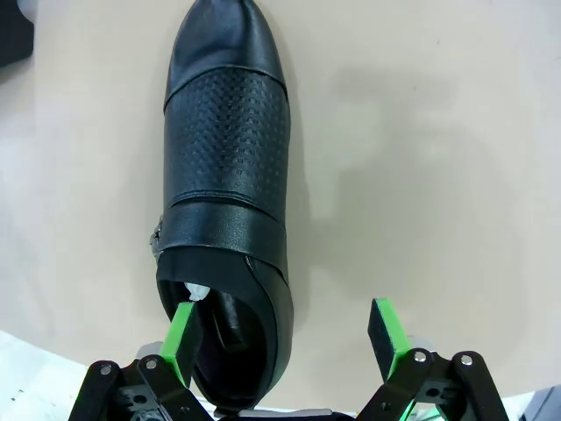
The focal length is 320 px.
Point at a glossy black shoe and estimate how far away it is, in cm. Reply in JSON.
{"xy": [223, 232], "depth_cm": 14.7}
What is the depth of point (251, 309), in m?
0.163
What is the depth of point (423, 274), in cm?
22.3
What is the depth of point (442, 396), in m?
0.086
